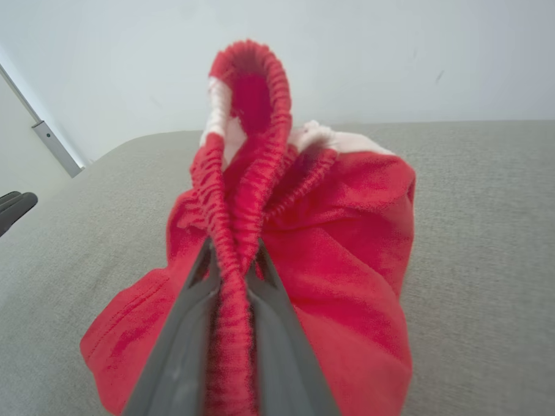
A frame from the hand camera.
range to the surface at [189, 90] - 620 millimetres.
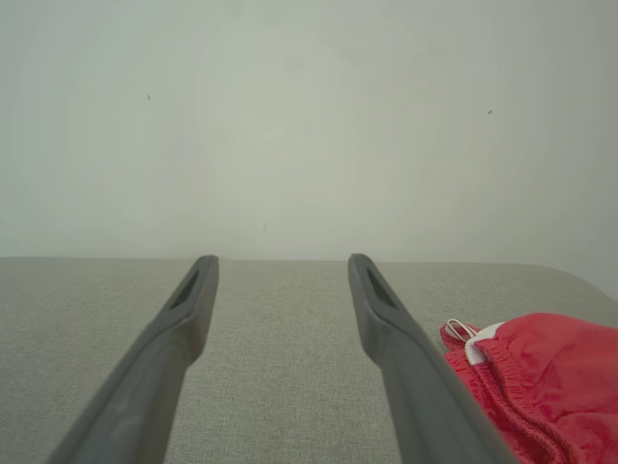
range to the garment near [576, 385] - 202 millimetres.
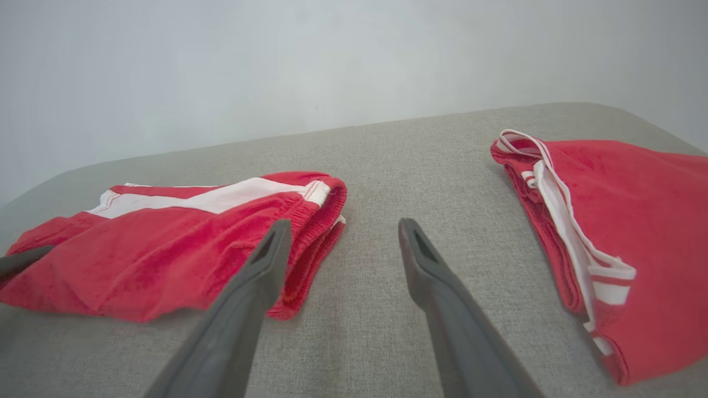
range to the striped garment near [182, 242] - 190 millimetres.
